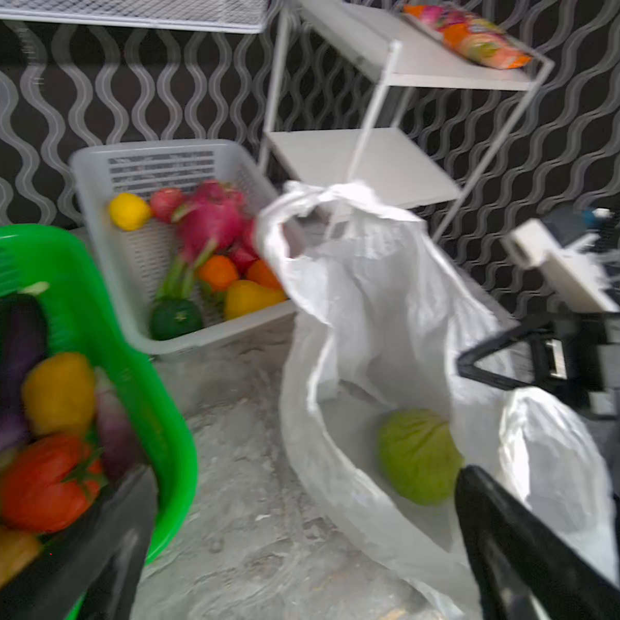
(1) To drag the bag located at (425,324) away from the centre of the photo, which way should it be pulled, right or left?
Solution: right
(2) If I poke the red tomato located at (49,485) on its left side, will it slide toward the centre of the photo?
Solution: yes
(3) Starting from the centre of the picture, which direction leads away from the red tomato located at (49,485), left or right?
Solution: right
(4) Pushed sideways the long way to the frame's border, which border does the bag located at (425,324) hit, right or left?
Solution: left
